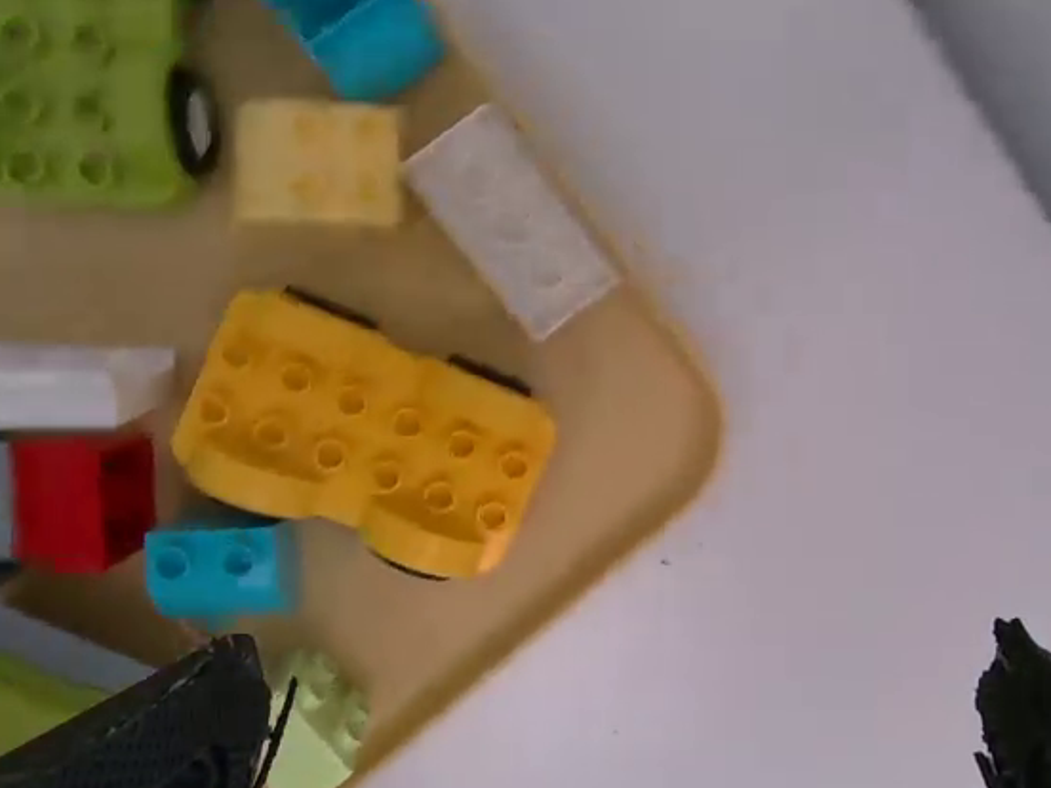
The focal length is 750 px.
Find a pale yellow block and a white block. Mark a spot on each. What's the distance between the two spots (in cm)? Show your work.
Pale yellow block: at (318, 162), depth ≈ 20.3 cm
White block: at (513, 221), depth ≈ 22.2 cm
Difference in the image plane ≈ 5.2 cm
Depth difference = 22.2 - 20.3 = 1.9 cm
Straight-line distance = √(difference in the image plane² + depth difference²) = √(5.2² + 1.9²) = 5.5 cm
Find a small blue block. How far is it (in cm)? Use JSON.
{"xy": [223, 570], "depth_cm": 19.4}
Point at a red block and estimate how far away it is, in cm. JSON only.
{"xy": [80, 501], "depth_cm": 18.8}
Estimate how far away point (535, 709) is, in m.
0.248
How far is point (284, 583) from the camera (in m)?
0.209
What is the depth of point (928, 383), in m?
0.266
